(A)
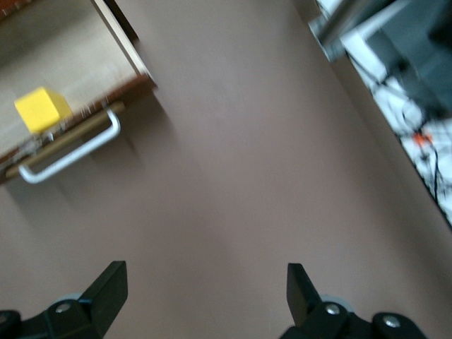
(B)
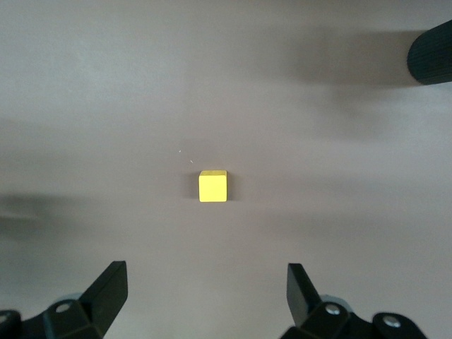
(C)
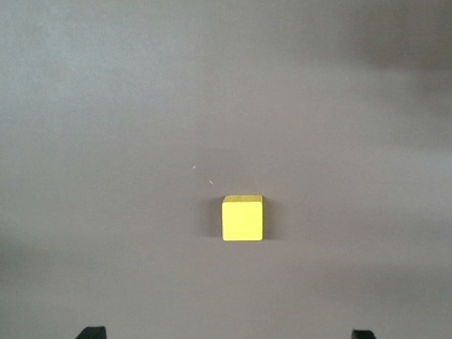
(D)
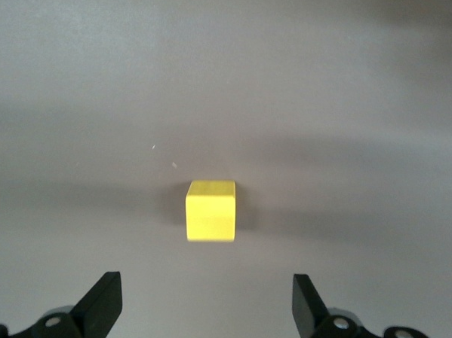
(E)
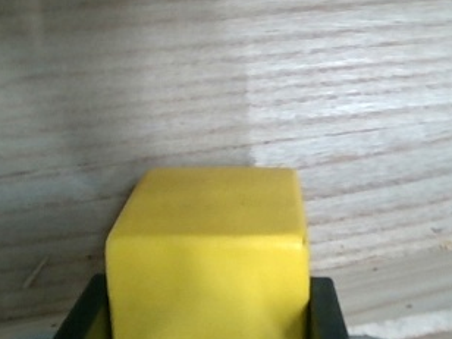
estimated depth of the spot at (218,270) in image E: 14.3 centimeters
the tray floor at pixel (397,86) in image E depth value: 20.9 centimeters
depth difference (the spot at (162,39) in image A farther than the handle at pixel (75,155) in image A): 16.4 centimeters
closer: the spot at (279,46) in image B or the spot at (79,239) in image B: the spot at (279,46) in image B
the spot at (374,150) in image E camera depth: 21.6 centimeters
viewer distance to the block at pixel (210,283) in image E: 14.4 centimeters
